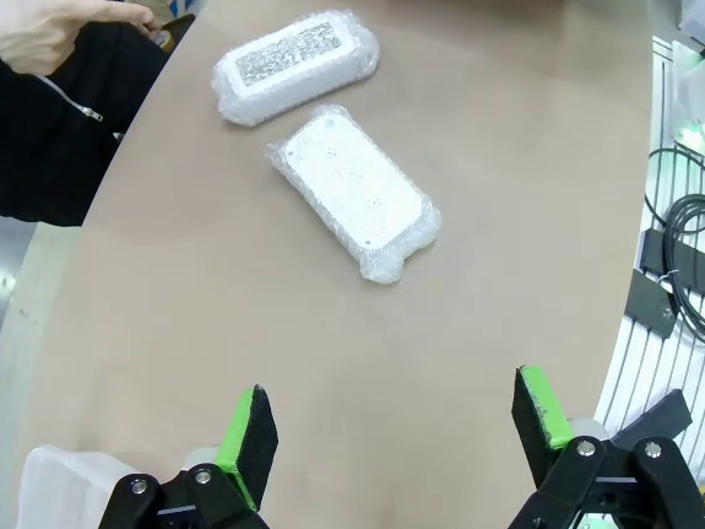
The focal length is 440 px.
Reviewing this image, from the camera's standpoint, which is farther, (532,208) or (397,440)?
(532,208)

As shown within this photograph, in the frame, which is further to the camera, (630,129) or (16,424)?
(16,424)

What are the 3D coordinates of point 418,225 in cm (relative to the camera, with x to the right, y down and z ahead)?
(5.7, -3.4, 37.9)

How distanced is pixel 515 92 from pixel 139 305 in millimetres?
472

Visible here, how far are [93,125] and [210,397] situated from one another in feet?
1.40

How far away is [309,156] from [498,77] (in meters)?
0.24

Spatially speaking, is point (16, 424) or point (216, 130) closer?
point (216, 130)

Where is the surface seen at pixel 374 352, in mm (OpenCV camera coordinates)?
(20, 82, 407)

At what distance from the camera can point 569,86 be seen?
1.461ft

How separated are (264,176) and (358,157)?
11.4cm

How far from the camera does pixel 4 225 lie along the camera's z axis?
4.815 feet

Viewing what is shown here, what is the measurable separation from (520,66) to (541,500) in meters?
0.49

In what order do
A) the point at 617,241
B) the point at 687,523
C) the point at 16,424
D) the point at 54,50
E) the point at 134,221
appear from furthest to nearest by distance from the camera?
the point at 16,424 → the point at 134,221 → the point at 617,241 → the point at 54,50 → the point at 687,523

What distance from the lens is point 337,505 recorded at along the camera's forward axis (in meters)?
0.38

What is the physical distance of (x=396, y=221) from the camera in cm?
37.7

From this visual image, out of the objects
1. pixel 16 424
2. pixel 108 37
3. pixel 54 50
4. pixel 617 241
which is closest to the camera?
pixel 54 50

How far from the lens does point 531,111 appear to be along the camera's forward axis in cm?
44.3

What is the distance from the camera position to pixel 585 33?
1.506ft

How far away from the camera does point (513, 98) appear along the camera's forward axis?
447 mm

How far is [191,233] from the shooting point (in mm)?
446

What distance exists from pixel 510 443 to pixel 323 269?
0.810 ft

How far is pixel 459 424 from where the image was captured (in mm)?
387

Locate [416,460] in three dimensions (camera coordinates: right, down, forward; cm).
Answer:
(5.9, 18.3, 38.4)
